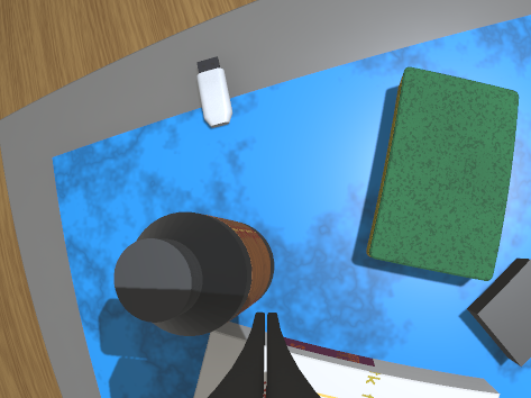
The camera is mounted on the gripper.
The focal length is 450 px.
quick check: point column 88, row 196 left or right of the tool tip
My answer: left.
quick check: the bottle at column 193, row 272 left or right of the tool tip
My answer: left.
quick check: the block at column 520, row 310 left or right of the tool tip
My answer: right.
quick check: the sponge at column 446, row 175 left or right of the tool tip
My answer: right.
